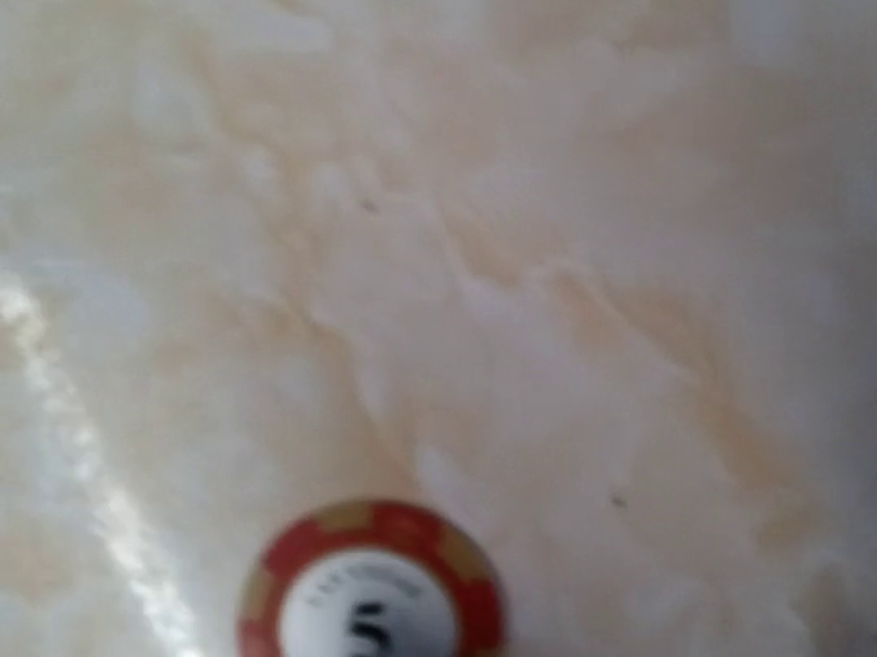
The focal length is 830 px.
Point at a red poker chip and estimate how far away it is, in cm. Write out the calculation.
Position in the image: (375, 596)
Edges: (244, 595), (500, 595)
Size in pixels = 500 - 244 = 256 px
Physical size ≈ 3.9 cm
Depth = focal length * physical size / size in pixels = 830 * 3.9 / 256 = 12.6 cm
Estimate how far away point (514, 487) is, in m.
0.124
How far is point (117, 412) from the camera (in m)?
0.121
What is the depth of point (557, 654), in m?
0.121
